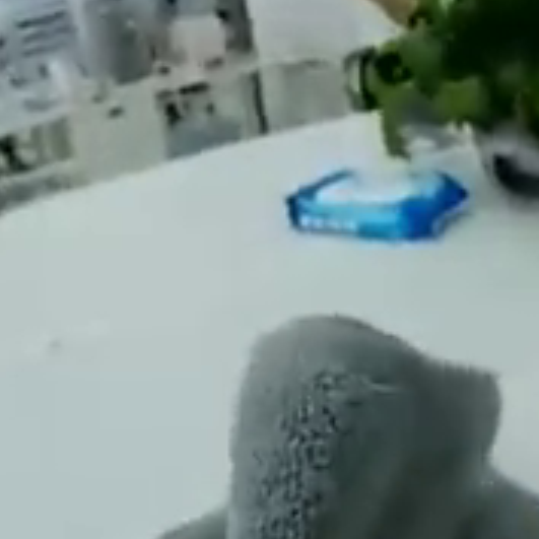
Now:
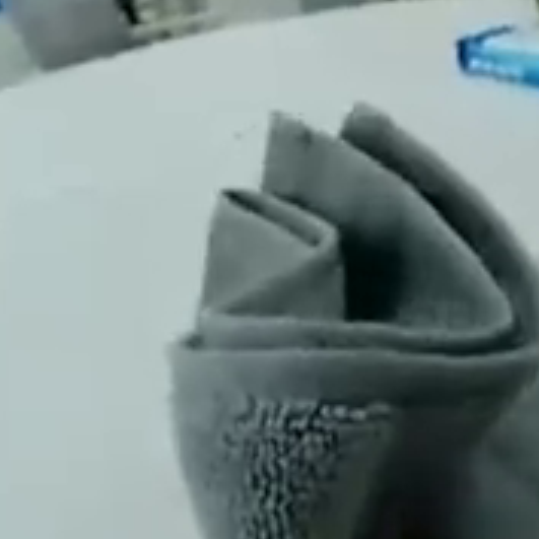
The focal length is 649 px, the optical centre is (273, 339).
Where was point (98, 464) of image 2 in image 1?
out of view
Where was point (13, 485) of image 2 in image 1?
out of view
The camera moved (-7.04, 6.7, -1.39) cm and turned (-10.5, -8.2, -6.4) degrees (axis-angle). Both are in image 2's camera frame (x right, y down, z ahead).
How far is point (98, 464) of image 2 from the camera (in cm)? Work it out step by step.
In image 1: out of view, so can't triangulate
Depth by eye ≈ 26.0 cm
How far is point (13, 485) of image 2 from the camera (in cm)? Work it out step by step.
In image 1: out of view, so can't triangulate
Depth by eye ≈ 25.6 cm
